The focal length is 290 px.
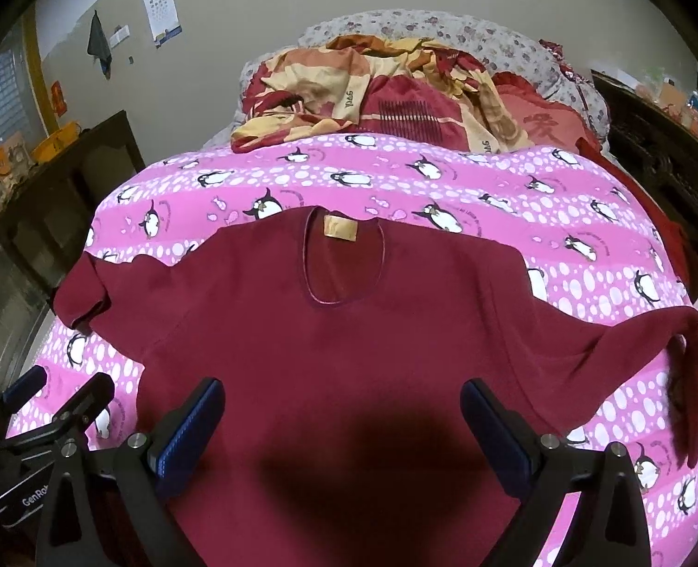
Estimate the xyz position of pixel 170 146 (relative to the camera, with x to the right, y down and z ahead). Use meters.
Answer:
(-1.022, -0.812, 1.276)

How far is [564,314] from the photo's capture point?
0.760 feet

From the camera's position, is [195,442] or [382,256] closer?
[195,442]

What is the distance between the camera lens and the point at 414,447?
6.70 inches

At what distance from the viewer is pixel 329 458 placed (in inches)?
6.85

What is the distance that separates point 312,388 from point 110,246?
1.351 feet

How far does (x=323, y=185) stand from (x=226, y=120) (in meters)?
1.24

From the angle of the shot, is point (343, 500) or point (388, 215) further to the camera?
point (388, 215)

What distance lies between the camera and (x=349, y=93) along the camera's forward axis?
595 mm

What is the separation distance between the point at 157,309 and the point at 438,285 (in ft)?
0.95

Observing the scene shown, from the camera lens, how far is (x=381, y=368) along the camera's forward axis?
0.658 ft

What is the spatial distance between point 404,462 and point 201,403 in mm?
147

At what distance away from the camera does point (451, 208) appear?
11.72 inches

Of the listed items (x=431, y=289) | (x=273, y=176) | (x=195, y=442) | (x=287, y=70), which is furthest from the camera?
(x=287, y=70)

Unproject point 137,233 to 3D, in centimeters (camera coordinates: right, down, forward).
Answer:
(-31.6, -7.9, 33.7)

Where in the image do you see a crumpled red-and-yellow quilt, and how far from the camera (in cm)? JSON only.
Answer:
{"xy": [394, 93], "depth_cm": 59.8}

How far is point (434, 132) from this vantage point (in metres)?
0.61

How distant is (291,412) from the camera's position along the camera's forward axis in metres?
0.20
